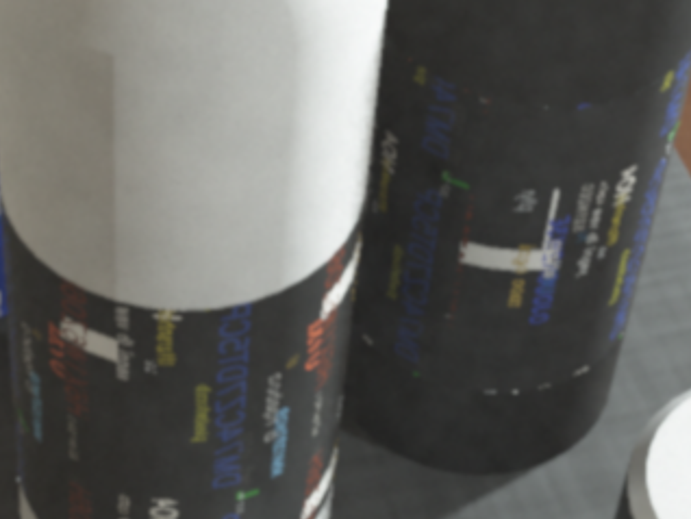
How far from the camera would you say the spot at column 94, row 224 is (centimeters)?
Approximately 52.2 centimetres.
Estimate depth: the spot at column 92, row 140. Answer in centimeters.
Close to 50.1 centimetres.
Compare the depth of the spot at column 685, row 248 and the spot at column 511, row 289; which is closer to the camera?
I'd say the spot at column 511, row 289.
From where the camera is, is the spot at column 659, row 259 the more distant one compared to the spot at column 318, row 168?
yep
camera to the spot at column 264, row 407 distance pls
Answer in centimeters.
It's roughly 57.4 centimetres from the lens.
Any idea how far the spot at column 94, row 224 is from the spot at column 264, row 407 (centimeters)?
I get 7.7 centimetres.
